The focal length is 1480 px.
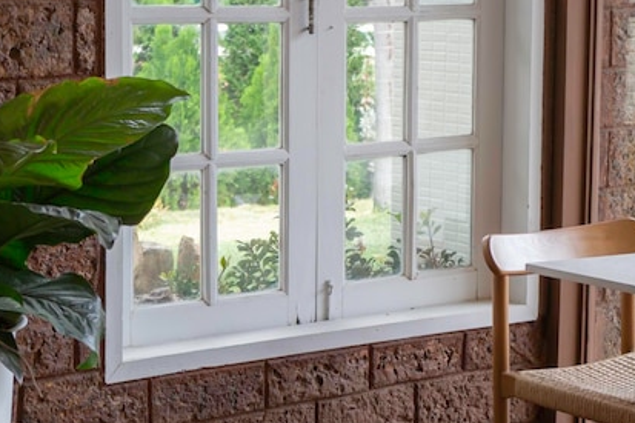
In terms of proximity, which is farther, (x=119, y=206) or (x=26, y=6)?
(x=26, y=6)

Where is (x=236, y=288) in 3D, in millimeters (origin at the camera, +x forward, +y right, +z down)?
(3561, -196, 185)

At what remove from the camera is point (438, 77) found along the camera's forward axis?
3.86 metres

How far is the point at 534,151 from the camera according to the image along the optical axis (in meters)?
3.89

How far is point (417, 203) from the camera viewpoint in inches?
151

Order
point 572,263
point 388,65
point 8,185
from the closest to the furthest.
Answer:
point 8,185 < point 572,263 < point 388,65

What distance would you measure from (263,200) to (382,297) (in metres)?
0.44

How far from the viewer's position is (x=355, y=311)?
3.75 m

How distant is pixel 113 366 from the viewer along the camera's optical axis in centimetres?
324

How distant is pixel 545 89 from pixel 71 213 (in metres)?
1.83

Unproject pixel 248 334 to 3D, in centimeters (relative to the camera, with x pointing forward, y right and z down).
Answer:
(353, -17, 29)

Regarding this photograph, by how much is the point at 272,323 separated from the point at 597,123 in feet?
3.37

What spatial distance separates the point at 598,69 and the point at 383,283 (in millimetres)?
797

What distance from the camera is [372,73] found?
375cm

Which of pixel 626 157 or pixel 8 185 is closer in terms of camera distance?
pixel 8 185

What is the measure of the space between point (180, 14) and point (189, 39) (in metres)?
0.07

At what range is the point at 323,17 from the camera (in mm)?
3602

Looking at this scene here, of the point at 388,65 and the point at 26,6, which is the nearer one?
the point at 26,6

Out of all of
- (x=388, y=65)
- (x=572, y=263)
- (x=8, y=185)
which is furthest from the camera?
(x=388, y=65)

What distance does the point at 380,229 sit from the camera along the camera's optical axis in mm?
3796

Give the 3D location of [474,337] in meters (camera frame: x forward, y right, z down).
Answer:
(3.84, 0.41, 0.33)

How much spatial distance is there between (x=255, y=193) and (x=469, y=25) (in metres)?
0.78

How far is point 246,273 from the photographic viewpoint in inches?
141
